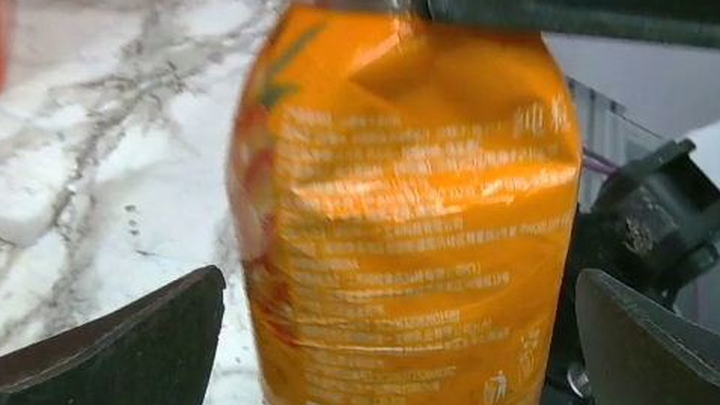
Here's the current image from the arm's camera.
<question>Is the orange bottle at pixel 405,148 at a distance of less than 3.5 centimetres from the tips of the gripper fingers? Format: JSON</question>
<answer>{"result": false}</answer>
